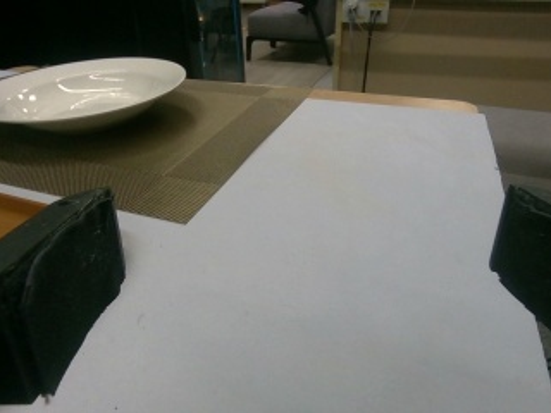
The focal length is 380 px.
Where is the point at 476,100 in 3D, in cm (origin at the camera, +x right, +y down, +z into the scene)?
(74.2, -39.2, 136.7)

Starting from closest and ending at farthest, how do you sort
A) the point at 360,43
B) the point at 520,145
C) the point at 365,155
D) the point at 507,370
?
1. the point at 507,370
2. the point at 365,155
3. the point at 360,43
4. the point at 520,145

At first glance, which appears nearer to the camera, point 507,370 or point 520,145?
point 507,370

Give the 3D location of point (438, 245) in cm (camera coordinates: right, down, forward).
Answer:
(9.4, 2.2, 21.6)

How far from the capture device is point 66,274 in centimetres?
6.6

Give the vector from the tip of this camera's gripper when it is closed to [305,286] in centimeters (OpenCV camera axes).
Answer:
(0.5, 3.5, 8.1)

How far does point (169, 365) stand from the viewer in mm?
159

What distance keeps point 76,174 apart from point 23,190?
0.039 meters

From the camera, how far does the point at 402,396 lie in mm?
142

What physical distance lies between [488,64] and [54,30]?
147.8 centimetres

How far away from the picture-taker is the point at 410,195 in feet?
0.858

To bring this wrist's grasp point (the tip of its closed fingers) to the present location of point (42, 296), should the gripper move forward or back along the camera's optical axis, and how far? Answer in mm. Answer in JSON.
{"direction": "back", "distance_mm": 52}

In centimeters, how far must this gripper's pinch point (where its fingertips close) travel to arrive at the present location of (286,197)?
15.4

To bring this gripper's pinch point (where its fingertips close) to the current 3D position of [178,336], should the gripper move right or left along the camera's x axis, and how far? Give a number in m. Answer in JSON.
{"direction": "left", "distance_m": 0.055}

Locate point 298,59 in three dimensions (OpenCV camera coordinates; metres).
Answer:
(0.219, -1.379, 3.495)

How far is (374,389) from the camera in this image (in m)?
0.145

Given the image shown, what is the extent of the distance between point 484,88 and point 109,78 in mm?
1329

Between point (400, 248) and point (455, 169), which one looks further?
point (455, 169)

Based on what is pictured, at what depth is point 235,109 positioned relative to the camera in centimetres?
42.2

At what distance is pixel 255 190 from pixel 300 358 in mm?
143

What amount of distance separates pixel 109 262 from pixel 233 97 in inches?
15.92

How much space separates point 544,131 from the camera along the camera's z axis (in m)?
1.954

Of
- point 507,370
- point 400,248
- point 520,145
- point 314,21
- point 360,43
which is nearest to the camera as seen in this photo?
point 507,370

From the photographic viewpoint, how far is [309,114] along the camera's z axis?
0.401 meters

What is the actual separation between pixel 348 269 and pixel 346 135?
183 mm

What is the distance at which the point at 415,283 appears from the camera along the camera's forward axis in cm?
19.1

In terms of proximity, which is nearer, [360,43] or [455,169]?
[455,169]
